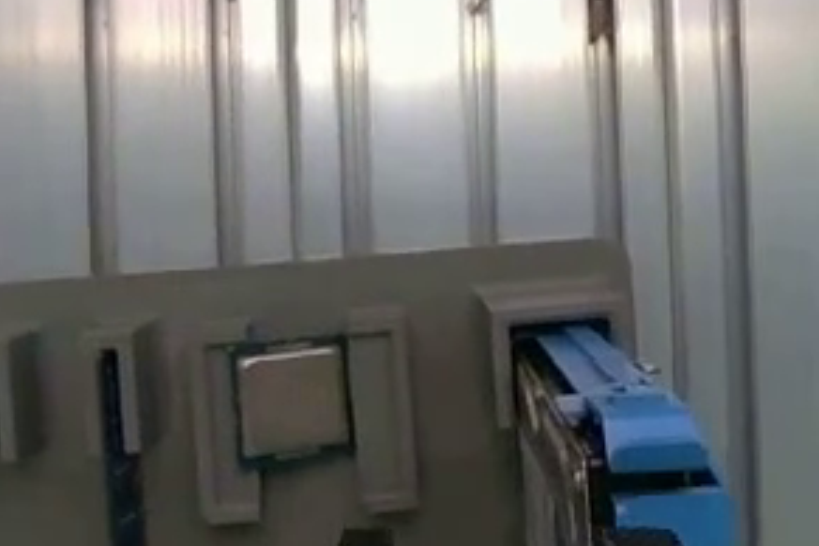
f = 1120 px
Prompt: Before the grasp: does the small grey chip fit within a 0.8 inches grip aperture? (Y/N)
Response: N.

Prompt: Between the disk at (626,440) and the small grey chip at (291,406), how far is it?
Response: Close to 6.4 inches.

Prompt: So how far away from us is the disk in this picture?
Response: Close to 7.6 inches.

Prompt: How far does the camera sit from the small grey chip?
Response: Approximately 13.1 inches.

